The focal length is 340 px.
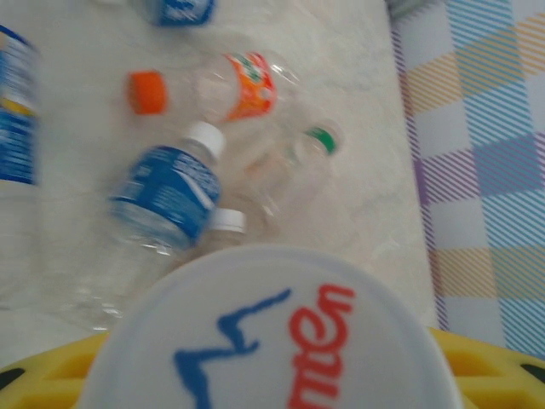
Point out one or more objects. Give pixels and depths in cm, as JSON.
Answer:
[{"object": "blue-label bottle", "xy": [166, 200], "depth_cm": 20.1}, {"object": "loose orange cap", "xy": [146, 91], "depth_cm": 22.7}, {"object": "orange-label bottle", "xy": [244, 84], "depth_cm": 26.3}, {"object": "green-capped bottle", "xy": [298, 166], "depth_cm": 36.7}]

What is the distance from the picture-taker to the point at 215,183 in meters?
0.23

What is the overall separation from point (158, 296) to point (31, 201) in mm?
190

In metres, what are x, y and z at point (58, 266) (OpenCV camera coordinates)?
(-0.134, 0.039, 0.213)

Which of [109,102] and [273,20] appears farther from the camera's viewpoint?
[273,20]

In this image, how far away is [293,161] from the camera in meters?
0.36

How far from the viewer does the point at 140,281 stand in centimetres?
24.6

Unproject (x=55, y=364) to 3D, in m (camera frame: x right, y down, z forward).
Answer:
(-0.041, 0.031, 0.064)

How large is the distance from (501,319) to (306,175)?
1.517ft

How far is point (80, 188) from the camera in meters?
0.23

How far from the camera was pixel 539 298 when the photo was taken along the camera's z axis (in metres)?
0.52

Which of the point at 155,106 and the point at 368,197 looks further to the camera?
the point at 368,197

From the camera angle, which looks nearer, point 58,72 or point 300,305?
point 300,305

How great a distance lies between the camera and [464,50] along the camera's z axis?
0.57 meters

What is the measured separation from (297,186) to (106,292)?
0.703 feet

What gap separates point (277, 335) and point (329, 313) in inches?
0.46

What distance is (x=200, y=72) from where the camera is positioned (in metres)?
0.25

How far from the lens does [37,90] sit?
0.22 metres
